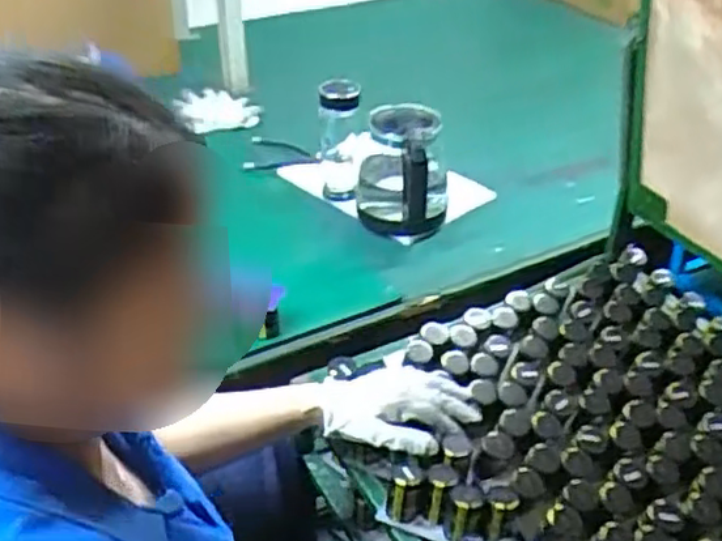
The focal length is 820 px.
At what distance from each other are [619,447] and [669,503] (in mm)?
82

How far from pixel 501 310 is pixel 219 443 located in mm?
417

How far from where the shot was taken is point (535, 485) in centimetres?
83.6

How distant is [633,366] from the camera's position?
97.8 cm

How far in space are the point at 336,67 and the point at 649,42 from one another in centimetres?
128.5

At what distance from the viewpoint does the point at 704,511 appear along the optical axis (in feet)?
2.642

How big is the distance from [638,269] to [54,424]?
2.913 feet

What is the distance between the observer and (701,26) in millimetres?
948

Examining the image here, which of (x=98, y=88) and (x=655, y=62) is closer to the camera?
(x=98, y=88)

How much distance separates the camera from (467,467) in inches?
34.82

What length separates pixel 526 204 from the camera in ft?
4.604

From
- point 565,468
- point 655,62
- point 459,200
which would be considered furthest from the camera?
point 459,200

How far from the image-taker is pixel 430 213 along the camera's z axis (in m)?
1.334

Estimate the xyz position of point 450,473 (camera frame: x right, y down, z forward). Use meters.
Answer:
(0.095, 0.215, 0.856)

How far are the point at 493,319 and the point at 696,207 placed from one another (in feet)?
1.027

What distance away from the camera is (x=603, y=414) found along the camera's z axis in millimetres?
913

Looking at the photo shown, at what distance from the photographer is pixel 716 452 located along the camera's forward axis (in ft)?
2.837

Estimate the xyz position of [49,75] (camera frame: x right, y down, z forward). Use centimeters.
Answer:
(-16.8, -10.6, 45.6)

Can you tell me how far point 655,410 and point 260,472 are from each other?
1.541 feet

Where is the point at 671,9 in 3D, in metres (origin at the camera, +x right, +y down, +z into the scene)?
(0.392, -0.329, 1.018)

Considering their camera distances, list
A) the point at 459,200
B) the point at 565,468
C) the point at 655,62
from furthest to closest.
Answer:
the point at 459,200 → the point at 655,62 → the point at 565,468

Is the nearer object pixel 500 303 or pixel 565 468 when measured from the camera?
pixel 565 468

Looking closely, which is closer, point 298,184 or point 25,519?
point 25,519
